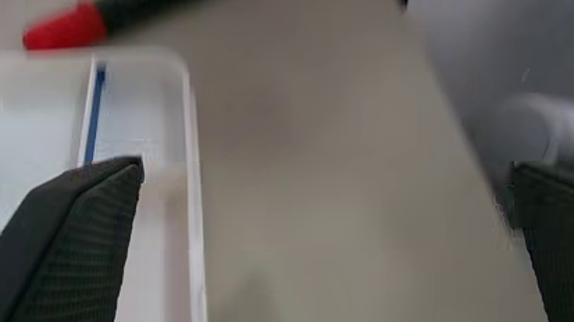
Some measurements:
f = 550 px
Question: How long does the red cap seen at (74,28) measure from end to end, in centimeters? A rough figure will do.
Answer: I make the red cap seen at (74,28) about 3cm.

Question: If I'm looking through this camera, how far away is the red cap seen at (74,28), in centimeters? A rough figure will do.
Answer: 24cm from the camera.

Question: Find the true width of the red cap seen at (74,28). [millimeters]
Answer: Approximately 16mm.

